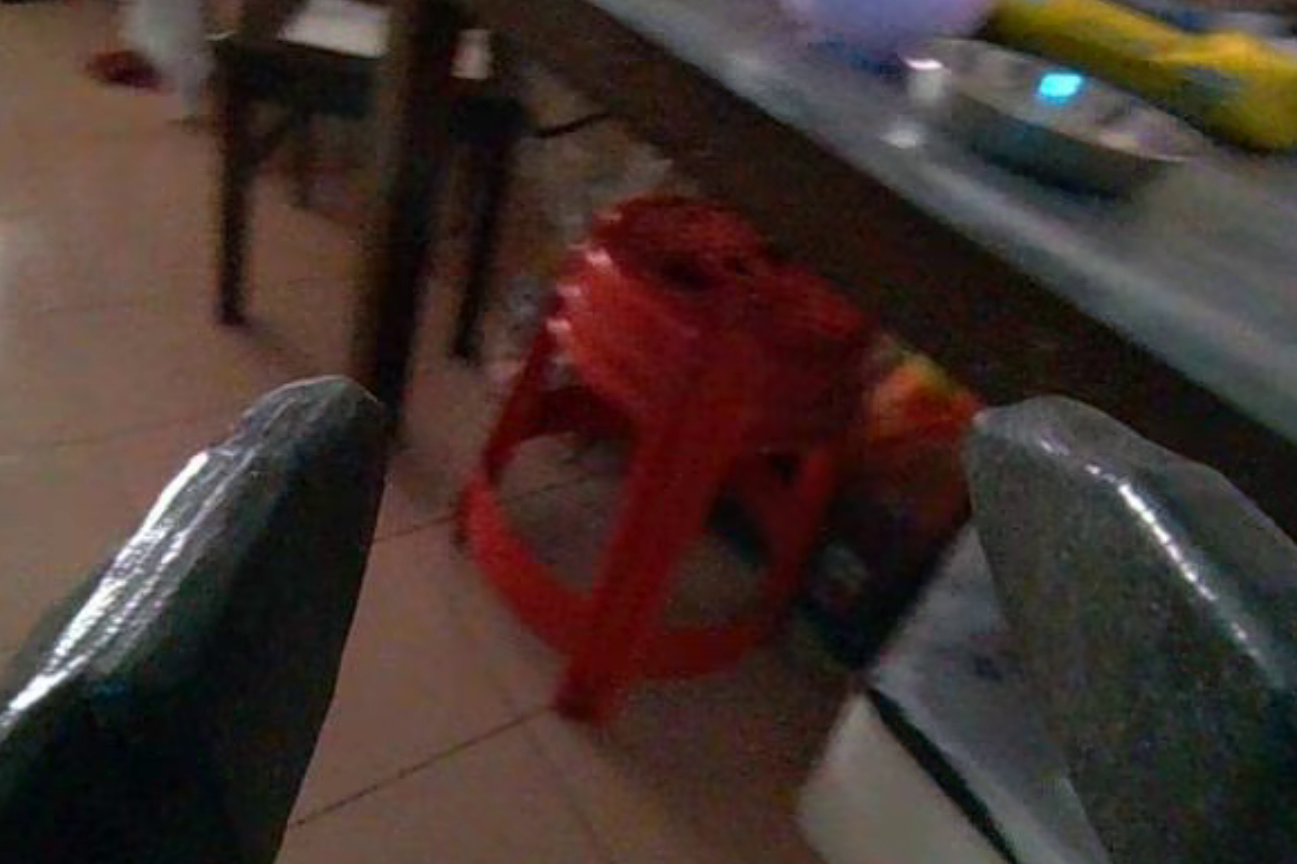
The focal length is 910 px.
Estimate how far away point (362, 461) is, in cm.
9.3
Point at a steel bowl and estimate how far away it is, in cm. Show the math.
Location: (1037, 131)
Edge pixels: (905, 61), (1164, 169)
Size in pixels = √((1164 − 905)² + (169 − 61)²) = 281 px
Physical size ≈ 13.7 cm
Depth = focal length × physical size / size in pixels = 910 × 13.7 / 281 = 44.4 cm
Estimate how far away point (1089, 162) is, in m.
0.42
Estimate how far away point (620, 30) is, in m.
0.62
